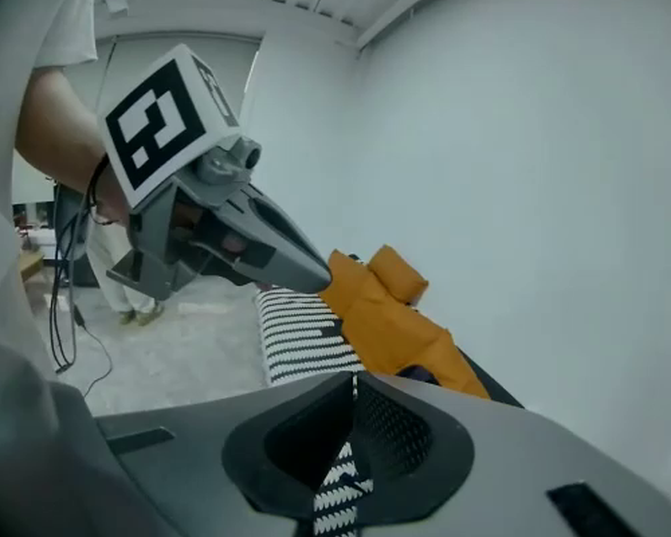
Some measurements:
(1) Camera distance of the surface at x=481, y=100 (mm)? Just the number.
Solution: 598
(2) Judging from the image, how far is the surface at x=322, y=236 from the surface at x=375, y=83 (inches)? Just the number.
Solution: 60.3
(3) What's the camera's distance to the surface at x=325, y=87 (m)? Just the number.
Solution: 1.625
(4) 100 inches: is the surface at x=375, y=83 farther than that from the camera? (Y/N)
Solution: N.
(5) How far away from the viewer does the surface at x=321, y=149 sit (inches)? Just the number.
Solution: 74.4
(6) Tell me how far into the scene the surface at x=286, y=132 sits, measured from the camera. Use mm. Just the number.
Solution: 1752
